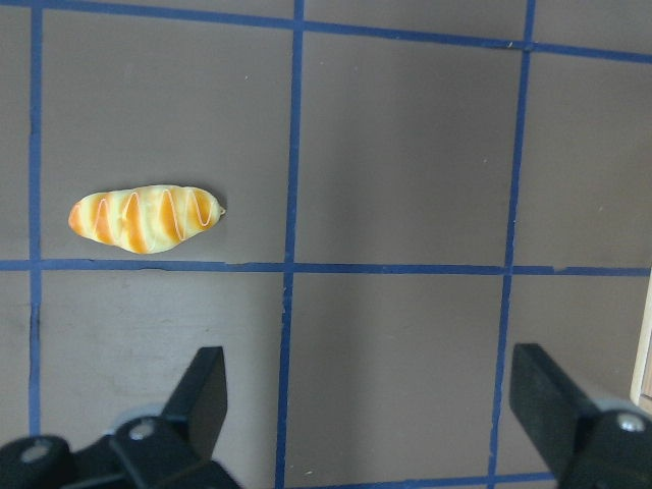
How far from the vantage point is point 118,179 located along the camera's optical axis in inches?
17.62

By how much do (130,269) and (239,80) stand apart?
209mm

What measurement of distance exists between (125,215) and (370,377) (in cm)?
28.9

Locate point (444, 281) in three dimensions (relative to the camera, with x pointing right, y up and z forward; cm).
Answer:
(11.7, -4.1, 50.4)

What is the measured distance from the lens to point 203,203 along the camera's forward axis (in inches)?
17.09

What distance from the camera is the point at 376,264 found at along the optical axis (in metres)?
0.492

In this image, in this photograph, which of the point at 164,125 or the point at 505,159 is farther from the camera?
the point at 505,159

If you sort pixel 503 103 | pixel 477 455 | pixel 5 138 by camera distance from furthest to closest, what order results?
pixel 477 455, pixel 503 103, pixel 5 138

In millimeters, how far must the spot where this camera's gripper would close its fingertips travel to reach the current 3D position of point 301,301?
328

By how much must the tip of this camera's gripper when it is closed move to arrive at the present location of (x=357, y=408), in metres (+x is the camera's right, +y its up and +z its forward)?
(0.013, -0.136, 0.343)

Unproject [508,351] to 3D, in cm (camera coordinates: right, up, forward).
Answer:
(19.1, -12.0, 52.2)

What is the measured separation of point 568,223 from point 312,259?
0.928 feet

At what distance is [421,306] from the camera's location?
0.503 meters

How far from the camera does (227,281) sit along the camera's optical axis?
47.1cm

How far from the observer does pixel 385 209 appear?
48.8 centimetres

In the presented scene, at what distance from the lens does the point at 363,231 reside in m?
0.486

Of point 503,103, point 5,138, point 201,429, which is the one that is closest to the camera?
point 201,429

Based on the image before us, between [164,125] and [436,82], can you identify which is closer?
[164,125]

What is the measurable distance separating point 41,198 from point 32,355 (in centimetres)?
14.9

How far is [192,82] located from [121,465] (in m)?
0.419

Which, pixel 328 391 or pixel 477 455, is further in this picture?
pixel 477 455

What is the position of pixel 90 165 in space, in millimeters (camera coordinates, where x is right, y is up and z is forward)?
(-227, 72, 443)

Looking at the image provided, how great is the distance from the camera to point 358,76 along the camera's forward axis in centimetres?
47.1

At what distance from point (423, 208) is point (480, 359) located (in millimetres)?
177

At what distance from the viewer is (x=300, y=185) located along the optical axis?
1.552ft

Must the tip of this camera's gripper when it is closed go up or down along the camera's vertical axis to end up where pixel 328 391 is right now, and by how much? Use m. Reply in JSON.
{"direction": "down", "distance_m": 0.116}

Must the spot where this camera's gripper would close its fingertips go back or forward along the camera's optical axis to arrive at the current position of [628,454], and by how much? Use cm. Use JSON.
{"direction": "back", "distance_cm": 6.9}
